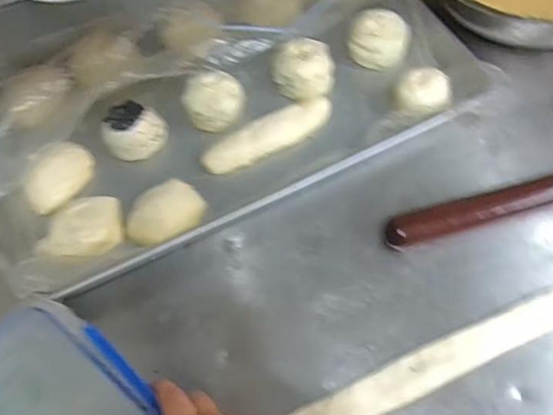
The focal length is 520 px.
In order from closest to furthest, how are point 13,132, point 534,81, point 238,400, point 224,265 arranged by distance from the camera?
point 238,400 < point 224,265 < point 13,132 < point 534,81

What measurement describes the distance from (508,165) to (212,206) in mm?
373

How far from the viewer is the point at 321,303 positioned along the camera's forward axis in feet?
1.85

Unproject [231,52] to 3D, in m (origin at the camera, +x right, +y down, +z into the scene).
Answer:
(-0.059, -0.203, 0.674)

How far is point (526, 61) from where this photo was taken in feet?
2.42

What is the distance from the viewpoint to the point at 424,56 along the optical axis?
71.1 cm

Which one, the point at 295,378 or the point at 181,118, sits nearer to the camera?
the point at 295,378

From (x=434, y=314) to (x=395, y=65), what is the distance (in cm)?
35.2

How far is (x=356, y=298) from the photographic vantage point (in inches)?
22.20

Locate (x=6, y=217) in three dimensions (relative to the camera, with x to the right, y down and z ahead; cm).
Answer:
(-31.9, 1.2, 61.1)

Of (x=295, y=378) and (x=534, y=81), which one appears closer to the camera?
(x=295, y=378)

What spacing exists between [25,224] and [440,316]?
1.615 feet

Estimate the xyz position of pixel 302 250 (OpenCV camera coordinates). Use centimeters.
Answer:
(3.0, 5.0, 59.7)

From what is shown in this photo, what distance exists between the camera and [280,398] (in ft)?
1.73

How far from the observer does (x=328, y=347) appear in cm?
54.4

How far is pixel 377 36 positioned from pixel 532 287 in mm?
375

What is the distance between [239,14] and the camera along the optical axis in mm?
782

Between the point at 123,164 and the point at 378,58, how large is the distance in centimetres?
37.0

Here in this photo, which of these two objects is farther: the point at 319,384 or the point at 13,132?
the point at 13,132

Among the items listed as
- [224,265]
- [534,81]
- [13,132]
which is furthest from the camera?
[534,81]

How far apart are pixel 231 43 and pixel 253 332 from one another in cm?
37.5

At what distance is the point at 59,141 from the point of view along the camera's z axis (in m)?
0.64

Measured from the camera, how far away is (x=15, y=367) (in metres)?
0.47
